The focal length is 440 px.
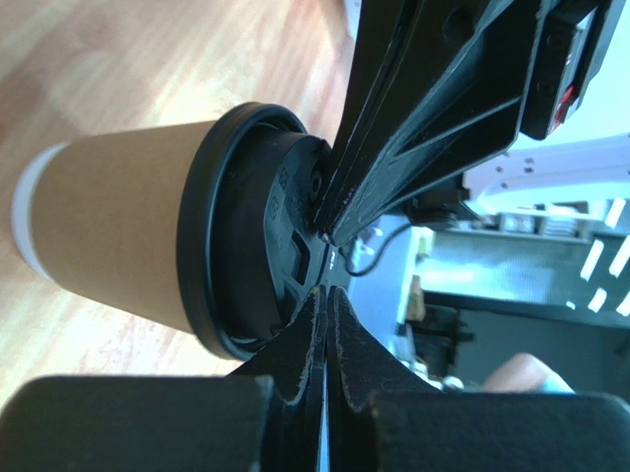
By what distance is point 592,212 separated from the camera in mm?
4167

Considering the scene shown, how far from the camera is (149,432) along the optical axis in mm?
31

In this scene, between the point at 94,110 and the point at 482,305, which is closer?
the point at 94,110

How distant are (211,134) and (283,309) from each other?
2.16 inches

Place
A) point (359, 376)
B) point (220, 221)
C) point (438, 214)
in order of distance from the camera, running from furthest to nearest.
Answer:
point (438, 214)
point (220, 221)
point (359, 376)

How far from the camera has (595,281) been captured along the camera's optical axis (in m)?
4.058

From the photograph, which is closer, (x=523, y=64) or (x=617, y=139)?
(x=523, y=64)

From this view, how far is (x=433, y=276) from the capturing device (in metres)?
4.344

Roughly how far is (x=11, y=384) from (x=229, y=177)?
0.123m

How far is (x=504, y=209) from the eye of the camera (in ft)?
1.527

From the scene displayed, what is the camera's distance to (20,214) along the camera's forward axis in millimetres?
160

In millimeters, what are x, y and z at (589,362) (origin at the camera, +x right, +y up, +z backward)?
(2504, -1151, -3899)

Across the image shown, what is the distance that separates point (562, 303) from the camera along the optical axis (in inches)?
160.93

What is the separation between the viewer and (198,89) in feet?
0.841

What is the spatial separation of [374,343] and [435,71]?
0.251 feet

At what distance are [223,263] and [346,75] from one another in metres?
0.426

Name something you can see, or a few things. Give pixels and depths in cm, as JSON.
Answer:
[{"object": "black lid", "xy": [244, 229], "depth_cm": 12.1}, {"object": "brown kraft cup", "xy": [121, 234], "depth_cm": 13.2}]

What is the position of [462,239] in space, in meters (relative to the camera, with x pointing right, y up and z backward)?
(1.483, -0.034, -4.388)
